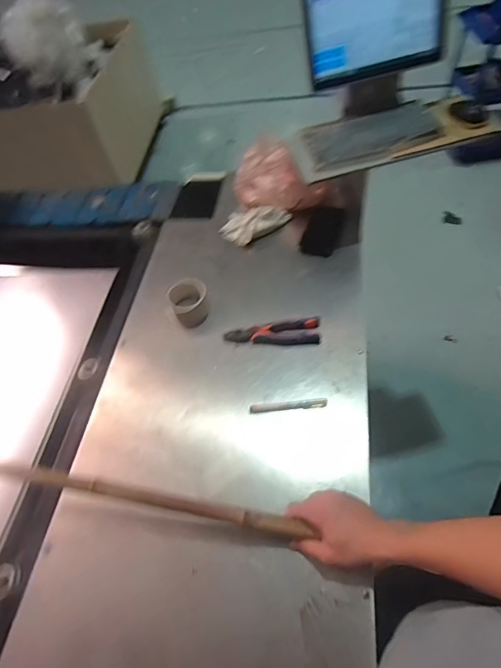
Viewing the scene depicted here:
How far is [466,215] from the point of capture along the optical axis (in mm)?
2137

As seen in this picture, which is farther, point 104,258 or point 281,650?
point 104,258

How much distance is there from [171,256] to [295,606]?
0.73 meters

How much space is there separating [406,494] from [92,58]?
2404mm

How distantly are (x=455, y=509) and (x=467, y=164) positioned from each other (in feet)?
5.82

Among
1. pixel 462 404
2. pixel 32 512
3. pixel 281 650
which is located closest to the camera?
pixel 281 650

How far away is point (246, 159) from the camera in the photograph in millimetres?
1028

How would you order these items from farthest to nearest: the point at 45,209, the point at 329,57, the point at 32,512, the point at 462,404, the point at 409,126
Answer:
the point at 462,404 > the point at 45,209 > the point at 409,126 > the point at 329,57 > the point at 32,512

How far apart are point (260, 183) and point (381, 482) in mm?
1052

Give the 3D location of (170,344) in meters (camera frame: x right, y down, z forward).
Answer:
(-0.160, 0.022, 0.809)

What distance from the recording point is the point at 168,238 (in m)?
1.00

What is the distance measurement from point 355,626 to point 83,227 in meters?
1.02

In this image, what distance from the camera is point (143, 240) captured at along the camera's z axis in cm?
100.3

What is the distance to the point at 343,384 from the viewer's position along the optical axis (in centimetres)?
73.6

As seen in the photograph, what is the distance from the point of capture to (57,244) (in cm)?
106.4

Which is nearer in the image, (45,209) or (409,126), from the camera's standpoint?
(409,126)

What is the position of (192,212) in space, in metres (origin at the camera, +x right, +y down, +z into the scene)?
(-0.150, -0.316, 1.049)

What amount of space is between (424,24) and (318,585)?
1038 millimetres

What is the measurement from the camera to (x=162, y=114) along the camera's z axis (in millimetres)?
2538

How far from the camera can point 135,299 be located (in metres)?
0.89

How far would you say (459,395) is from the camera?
5.258 feet

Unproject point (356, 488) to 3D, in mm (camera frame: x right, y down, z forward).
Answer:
(169, 247, 643)

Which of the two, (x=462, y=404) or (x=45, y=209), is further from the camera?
(x=462, y=404)
